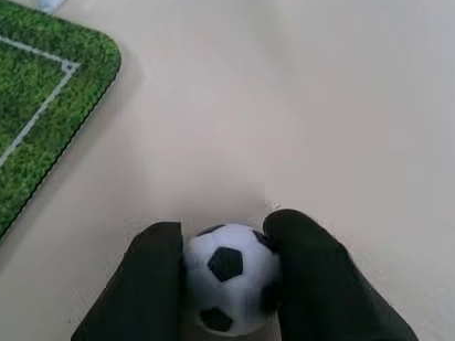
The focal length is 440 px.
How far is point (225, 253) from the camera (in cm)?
8.0
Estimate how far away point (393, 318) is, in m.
0.064
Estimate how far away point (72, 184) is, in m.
0.108
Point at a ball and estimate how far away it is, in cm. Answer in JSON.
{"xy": [232, 265], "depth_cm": 7.9}
